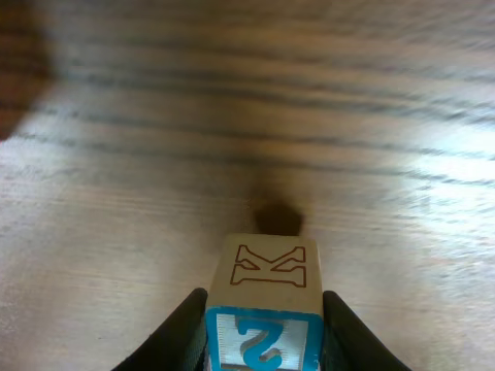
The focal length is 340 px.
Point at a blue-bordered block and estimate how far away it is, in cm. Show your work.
Location: (264, 303)
Edge pixels: (207, 302), (322, 302)
Span in pixels = 322 − 207 = 115 px
True span ≈ 2.9 cm
Depth = focal length × true span ÷ span in pixels = 340 × 2.9 ÷ 115 = 8.6 cm
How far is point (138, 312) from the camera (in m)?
0.162
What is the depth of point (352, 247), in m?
0.115
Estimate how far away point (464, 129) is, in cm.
8.2
